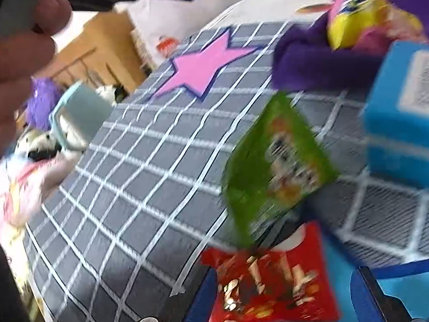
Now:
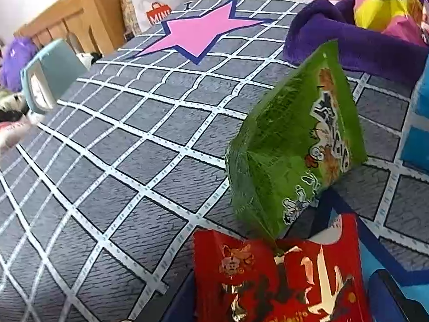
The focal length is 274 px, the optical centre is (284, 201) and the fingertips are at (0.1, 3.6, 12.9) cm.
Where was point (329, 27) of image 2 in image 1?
[304, 53]
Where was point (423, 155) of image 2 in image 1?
[383, 165]
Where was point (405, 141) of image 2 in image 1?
[368, 155]
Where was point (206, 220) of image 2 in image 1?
[214, 238]
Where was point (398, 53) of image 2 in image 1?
[366, 67]
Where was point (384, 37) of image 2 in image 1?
[353, 53]
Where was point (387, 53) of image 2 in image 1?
[357, 69]
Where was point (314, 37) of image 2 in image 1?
[293, 64]
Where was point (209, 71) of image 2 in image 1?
[212, 108]
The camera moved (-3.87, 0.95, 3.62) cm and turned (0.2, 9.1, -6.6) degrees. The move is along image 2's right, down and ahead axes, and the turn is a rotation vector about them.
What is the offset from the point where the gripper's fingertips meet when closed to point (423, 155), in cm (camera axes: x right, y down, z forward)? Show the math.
In image 1: (383, 165)
Lens distortion: too large to triangulate
Depth by eye ≈ 13.6 cm
Right of the camera ≈ 7.7 cm
Down from the camera ≈ -2.6 cm
From the fingertips = (right, down, depth) - fingertips = (7.7, -2.6, 13.6) - (0.1, 3.6, 12.9) = (7.6, -6.2, 0.7) cm
Between the fingers? no
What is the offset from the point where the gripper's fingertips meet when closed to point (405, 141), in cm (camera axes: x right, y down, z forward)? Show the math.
In image 1: (368, 155)
Lens distortion: too large to triangulate
Depth by eye ≈ 13.8 cm
Right of the camera ≈ 6.7 cm
Down from the camera ≈ -3.3 cm
From the fingertips = (right, down, depth) - fingertips = (6.7, -3.3, 13.8) - (0.1, 3.6, 12.9) = (6.6, -6.9, 0.9) cm
Between the fingers? no
